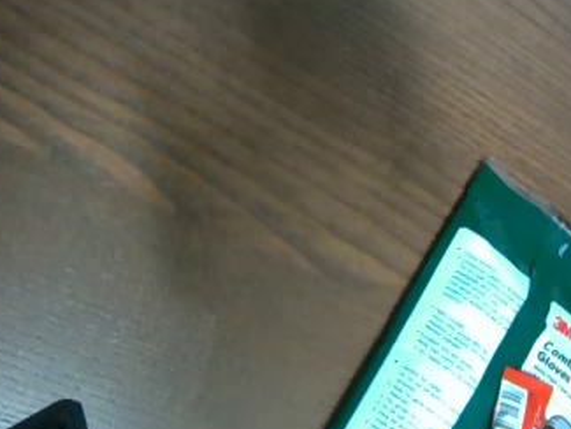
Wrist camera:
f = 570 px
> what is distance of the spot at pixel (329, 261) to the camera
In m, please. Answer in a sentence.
The spot at pixel (329, 261) lies at roughly 0.289 metres from the camera.
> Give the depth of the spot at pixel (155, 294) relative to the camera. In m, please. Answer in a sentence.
Seen from the camera, the spot at pixel (155, 294) lies at a depth of 0.267 metres.
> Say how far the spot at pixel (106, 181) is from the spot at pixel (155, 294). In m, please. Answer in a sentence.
In the real scene, the spot at pixel (106, 181) and the spot at pixel (155, 294) are separated by 0.056 metres, point to point.
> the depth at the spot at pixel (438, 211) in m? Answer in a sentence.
In this image, the depth of the spot at pixel (438, 211) is roughly 0.308 metres.
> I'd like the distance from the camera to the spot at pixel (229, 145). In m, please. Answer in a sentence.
The distance from the camera to the spot at pixel (229, 145) comes out to 0.285 metres.
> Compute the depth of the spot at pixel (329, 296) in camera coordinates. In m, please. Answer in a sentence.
Measured from the camera, the spot at pixel (329, 296) is 0.287 metres away.
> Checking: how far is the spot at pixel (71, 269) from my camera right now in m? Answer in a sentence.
The scene depth at the spot at pixel (71, 269) is 0.260 metres.
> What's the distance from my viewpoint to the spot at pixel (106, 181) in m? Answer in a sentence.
In this image, the depth of the spot at pixel (106, 181) is roughly 0.268 metres.
